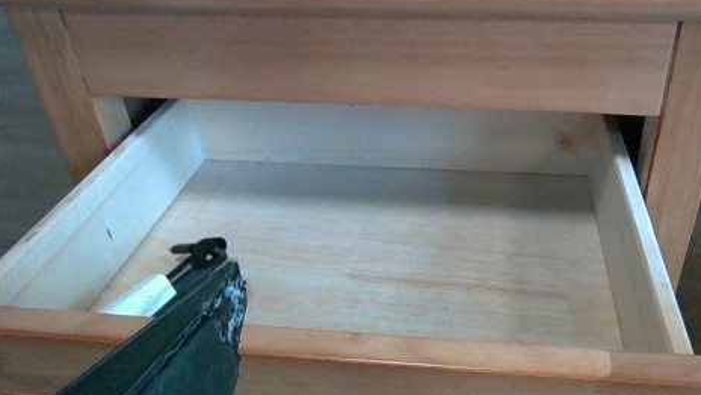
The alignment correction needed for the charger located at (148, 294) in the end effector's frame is 16.9 centimeters to the left and 17.5 centimeters down.
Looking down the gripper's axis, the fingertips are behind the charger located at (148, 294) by 17.4 centimeters.
